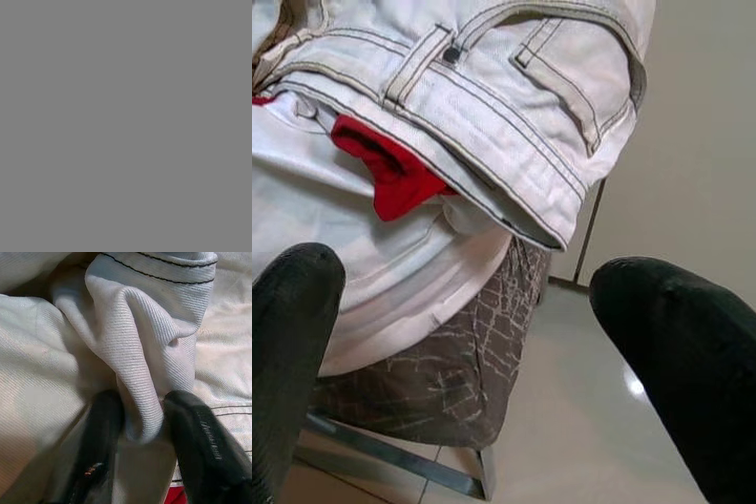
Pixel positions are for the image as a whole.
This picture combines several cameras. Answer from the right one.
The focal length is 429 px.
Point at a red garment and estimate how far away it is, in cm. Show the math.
Pixel: (390, 172)
Opposite edges: (332, 131), (418, 205)
Size in pixels = sqrt((418 - 332)^2 + (205 - 131)^2) = 113 px
Actual size ≈ 5.4 cm
Distance from the camera = focal length * actual size / size in pixels = 429 * 5.4 / 113 = 20.5 cm
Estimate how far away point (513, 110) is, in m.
0.210
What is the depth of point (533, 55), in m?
0.210
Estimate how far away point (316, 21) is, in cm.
22.9
